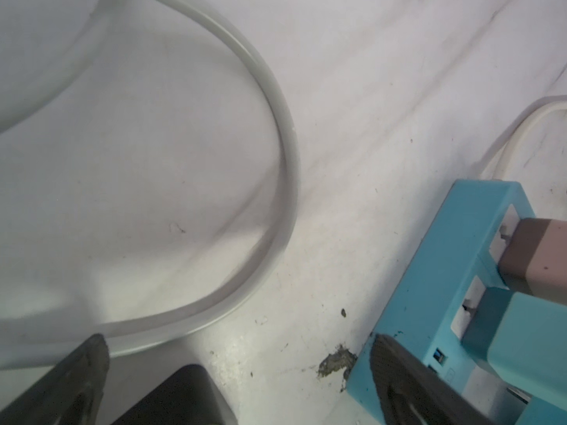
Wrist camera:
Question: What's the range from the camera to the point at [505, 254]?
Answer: 7.2 inches

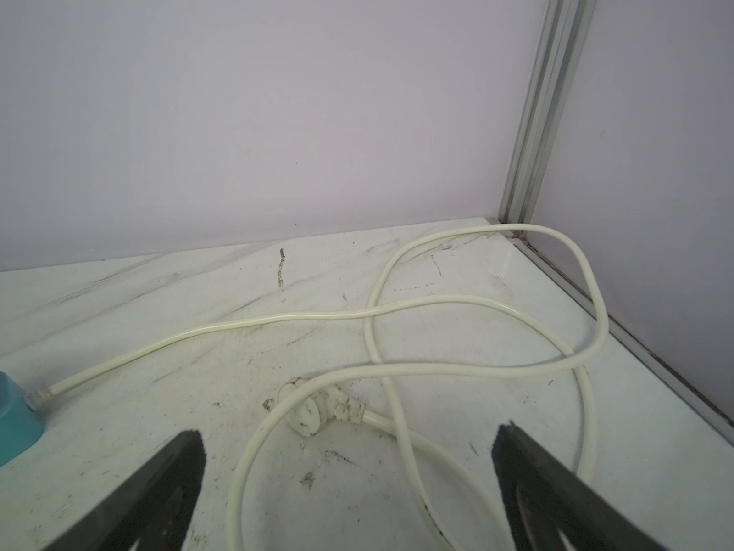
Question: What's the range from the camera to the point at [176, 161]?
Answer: 13.7 inches

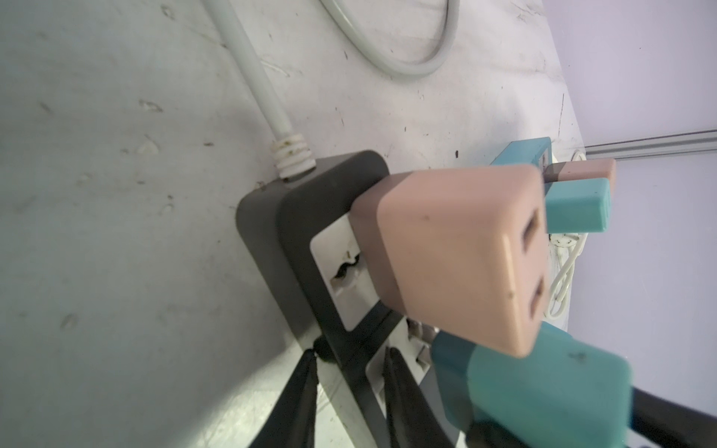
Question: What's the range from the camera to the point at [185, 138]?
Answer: 3.0 inches

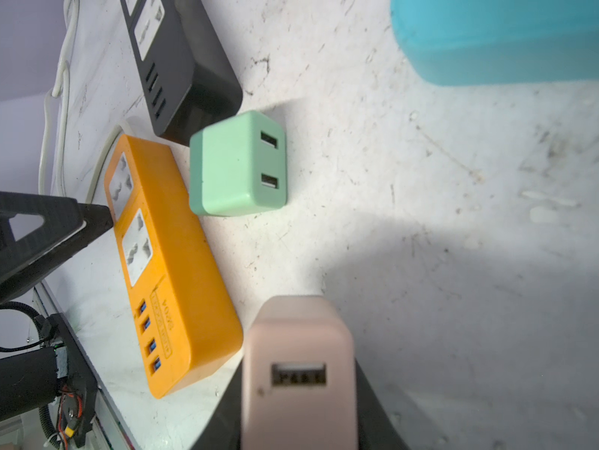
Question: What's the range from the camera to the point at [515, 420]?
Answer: 2.9 inches

